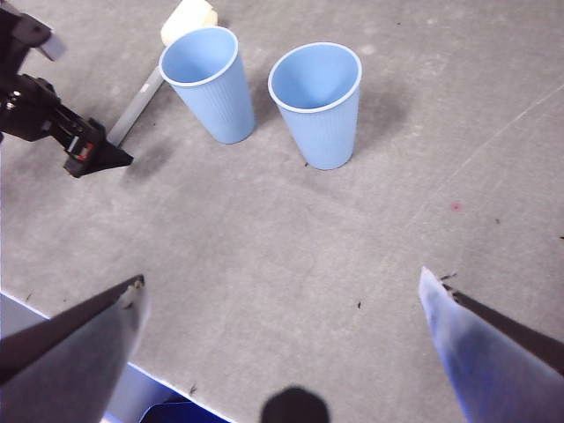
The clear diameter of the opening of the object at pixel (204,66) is 7.3 centimeters.
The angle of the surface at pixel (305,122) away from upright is 6°.
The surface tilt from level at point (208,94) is 86°.
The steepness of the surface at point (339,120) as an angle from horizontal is 85°.
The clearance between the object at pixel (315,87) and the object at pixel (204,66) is 4.1 centimeters.
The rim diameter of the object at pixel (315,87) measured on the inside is 7.5 centimeters.
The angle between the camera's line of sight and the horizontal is 60°.
